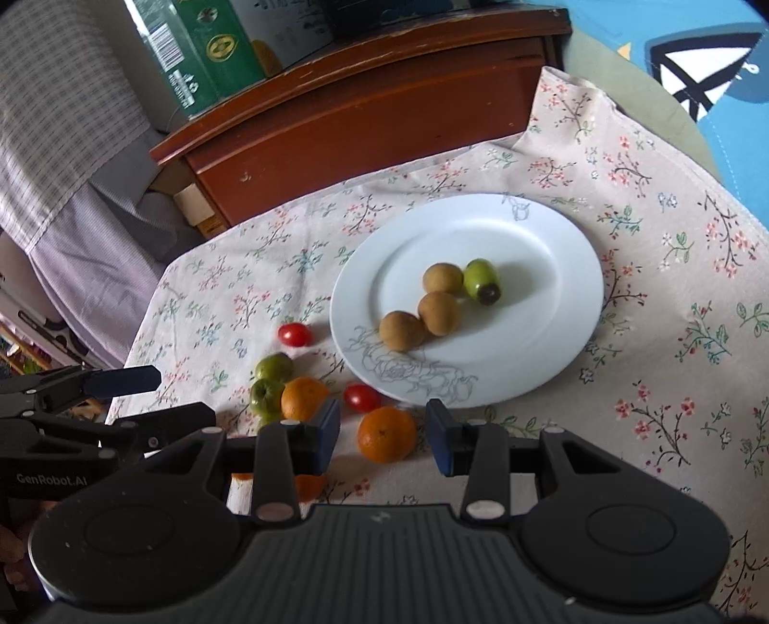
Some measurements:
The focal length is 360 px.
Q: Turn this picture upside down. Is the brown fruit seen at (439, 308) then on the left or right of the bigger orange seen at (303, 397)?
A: left
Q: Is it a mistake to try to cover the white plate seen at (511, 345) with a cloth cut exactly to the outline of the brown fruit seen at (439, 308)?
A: yes
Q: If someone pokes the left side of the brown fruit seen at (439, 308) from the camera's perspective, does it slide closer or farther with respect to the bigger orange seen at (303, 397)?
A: farther
